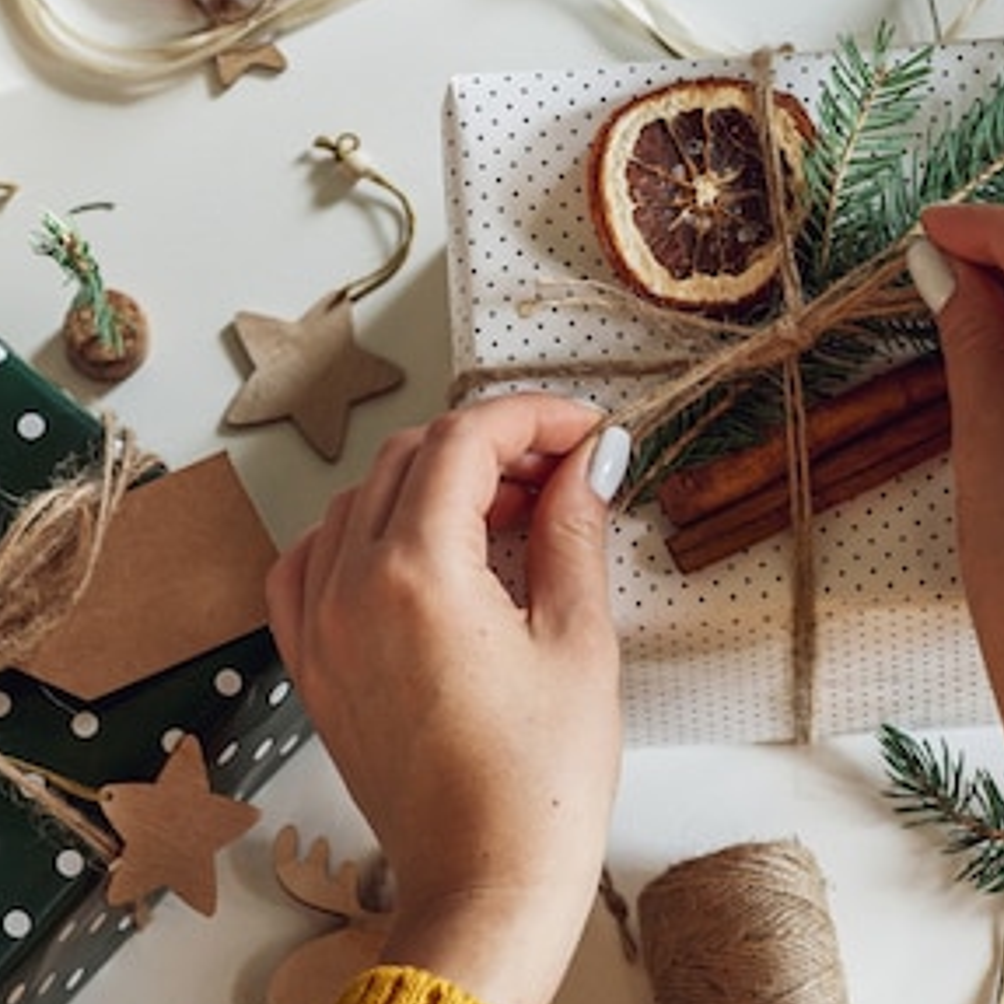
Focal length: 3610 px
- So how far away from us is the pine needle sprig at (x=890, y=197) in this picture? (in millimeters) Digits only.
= 987
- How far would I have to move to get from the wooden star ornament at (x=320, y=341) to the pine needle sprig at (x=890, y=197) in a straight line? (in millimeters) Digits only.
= 195
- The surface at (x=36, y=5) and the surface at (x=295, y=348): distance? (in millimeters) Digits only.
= 133
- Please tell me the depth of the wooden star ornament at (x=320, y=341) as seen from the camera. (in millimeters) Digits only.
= 1084
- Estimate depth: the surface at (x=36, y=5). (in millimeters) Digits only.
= 1096
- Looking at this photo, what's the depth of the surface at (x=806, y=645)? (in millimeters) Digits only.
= 1005
